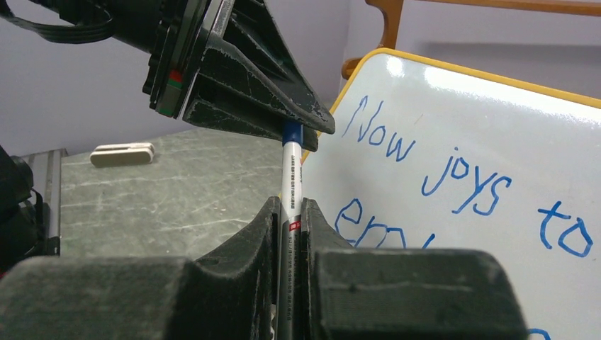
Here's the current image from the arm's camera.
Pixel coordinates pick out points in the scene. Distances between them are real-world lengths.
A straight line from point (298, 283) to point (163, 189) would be 18.4 inches long.
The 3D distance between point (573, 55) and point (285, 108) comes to 21.1 inches.
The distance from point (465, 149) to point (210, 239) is 13.1 inches.
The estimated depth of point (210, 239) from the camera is 16.6 inches.
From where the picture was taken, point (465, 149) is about 9.6 inches away.
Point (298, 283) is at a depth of 4.3 inches.
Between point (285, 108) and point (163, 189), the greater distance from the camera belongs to point (163, 189).
